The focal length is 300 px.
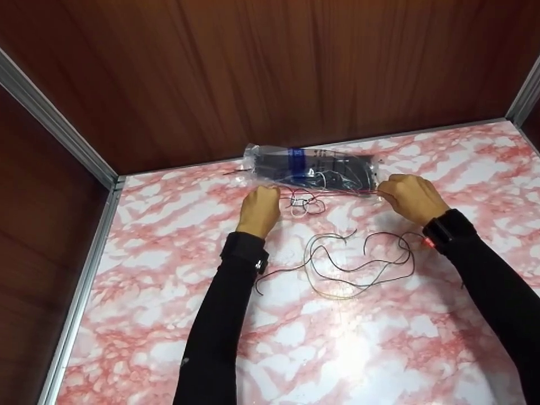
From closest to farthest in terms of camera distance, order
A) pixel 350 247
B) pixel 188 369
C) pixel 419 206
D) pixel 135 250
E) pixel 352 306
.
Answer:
pixel 188 369 < pixel 419 206 < pixel 352 306 < pixel 350 247 < pixel 135 250

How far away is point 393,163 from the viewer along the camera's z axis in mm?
752

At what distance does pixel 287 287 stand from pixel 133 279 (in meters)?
0.351

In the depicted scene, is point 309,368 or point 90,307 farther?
point 90,307

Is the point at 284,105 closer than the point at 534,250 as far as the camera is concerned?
No

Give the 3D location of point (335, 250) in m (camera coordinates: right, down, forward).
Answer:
(0.145, 0.105, 0.640)

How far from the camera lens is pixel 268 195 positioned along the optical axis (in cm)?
58.6

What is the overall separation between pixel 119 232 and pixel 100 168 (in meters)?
0.222

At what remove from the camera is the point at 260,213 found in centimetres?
57.4

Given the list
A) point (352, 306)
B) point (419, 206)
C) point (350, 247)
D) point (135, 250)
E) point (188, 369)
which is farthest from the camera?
point (135, 250)

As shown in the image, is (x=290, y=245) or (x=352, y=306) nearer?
(x=352, y=306)

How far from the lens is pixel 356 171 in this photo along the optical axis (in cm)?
70.4

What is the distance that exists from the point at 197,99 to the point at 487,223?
2.402 ft

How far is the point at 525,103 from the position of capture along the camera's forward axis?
739 mm

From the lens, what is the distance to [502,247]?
1.872ft

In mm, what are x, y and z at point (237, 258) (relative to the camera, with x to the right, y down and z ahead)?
(-54, 95, 517)

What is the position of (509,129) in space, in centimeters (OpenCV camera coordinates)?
(65.6, -20.0, 75.2)

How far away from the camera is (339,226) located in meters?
0.674

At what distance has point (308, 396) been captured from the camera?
0.495 metres

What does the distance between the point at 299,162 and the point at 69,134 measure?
1.880ft

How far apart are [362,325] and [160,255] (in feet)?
1.557

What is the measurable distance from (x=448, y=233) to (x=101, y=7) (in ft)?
2.442

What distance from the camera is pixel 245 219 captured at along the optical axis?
577 millimetres
